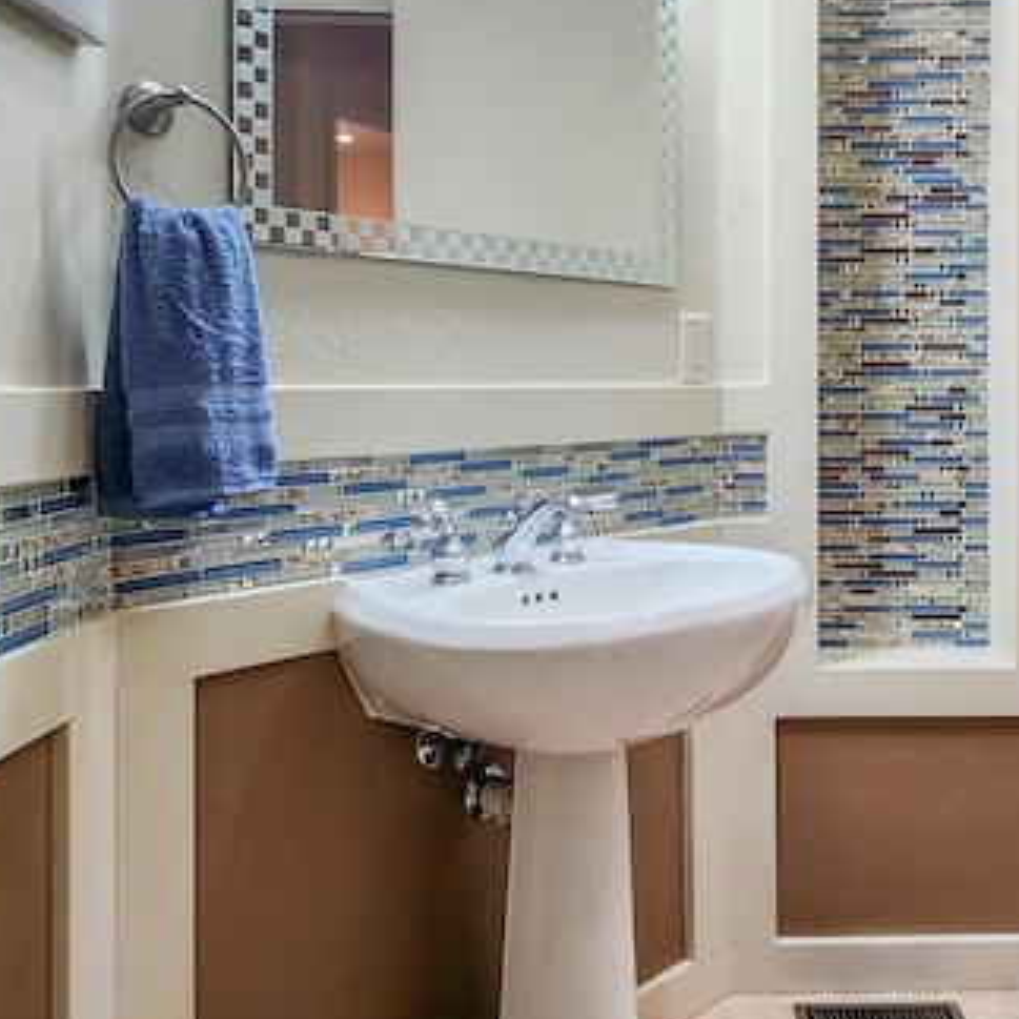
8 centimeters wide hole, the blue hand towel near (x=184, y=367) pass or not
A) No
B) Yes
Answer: A
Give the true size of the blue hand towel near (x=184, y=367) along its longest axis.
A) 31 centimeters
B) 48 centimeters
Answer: A
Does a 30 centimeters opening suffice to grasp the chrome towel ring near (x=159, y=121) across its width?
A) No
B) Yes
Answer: B
